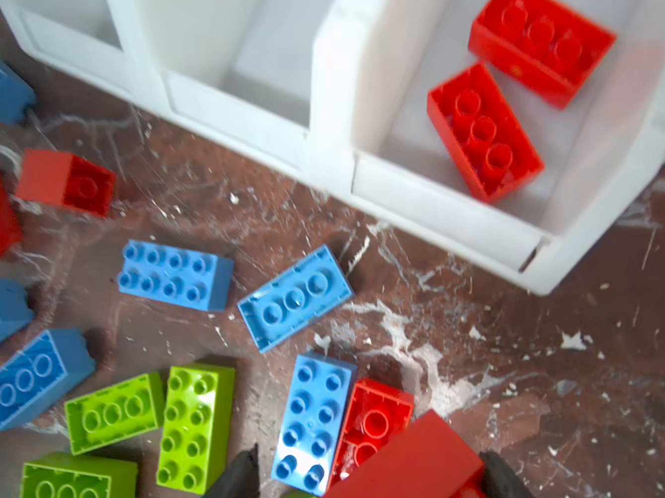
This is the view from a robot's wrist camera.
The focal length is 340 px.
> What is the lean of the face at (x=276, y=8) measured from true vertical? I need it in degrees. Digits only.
90
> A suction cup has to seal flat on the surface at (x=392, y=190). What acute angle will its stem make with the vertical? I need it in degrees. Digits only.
42
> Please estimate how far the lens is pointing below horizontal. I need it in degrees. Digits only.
71
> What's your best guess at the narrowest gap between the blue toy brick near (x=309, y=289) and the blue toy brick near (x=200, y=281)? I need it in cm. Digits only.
1
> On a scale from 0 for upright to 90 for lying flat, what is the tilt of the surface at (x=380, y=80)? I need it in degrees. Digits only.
1
